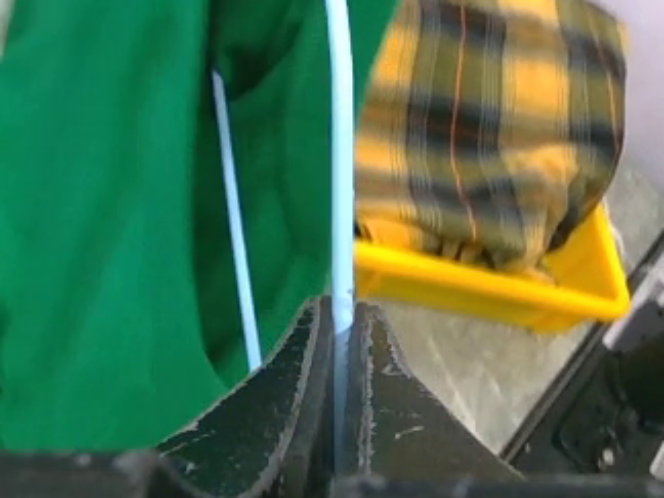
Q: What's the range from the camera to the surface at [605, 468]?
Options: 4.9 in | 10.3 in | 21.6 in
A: 21.6 in
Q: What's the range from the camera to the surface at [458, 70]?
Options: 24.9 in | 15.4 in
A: 24.9 in
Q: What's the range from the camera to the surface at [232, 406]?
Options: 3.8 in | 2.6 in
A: 3.8 in
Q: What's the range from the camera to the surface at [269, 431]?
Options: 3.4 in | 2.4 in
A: 3.4 in
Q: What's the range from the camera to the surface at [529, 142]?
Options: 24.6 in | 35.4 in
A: 24.6 in
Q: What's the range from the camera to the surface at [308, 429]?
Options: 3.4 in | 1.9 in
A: 3.4 in
